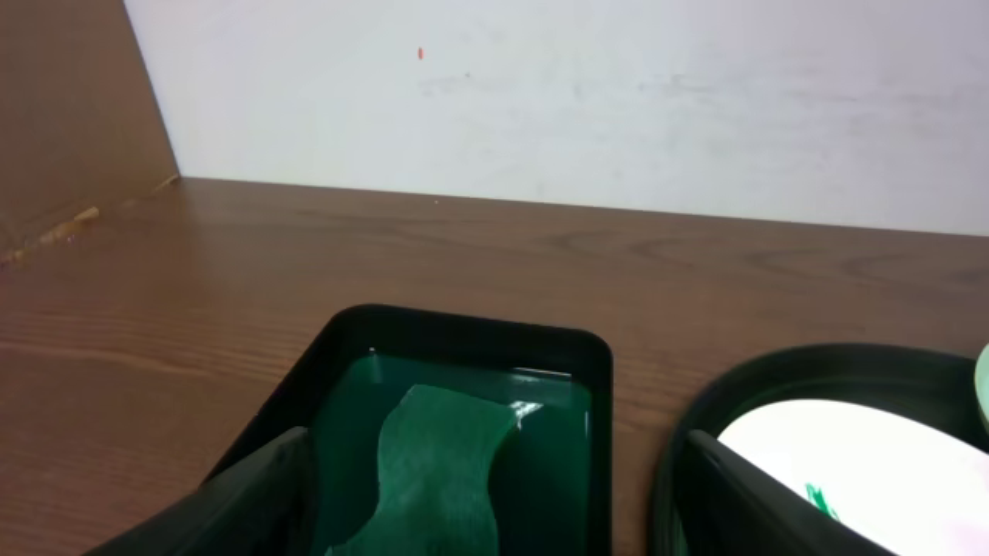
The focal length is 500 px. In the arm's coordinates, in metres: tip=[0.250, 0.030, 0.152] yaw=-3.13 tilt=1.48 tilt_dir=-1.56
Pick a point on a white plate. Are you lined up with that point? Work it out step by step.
White plate: pixel (866, 462)
Spot straight below the gripper: below the image
Error right in the image ~ 0.212 m
Error up in the image ~ 0.124 m
Image right, in the arm's axes = (cos(yaw), sin(yaw)) = (cos(-3.13), sin(-3.13)) = (-1.000, -0.012)
Image up, in the arm's axes = (-sin(yaw), cos(yaw)) = (0.012, -1.000)
Move = error right * image right + error up * image up = 0.212 * (-1.000, -0.012) + 0.124 * (0.012, -1.000) = (-0.211, -0.127) m
Target = tip + move = (0.250, 0.030) + (-0.211, -0.127) = (0.039, -0.097) m
Distance to move = sqrt((-0.211)**2 + (-0.127)**2) = 0.246 m
Lined up (within 0.02 m)? 0.246 >= 0.02, so no
